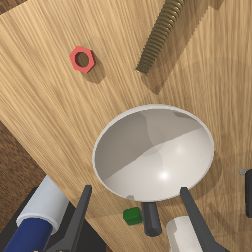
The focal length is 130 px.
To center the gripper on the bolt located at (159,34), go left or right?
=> right
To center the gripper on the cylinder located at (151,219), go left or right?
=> right
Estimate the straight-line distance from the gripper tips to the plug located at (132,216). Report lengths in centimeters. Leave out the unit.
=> 19.9
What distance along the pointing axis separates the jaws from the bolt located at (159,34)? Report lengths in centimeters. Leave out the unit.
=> 6.9
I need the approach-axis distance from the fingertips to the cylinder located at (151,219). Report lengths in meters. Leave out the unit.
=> 0.044
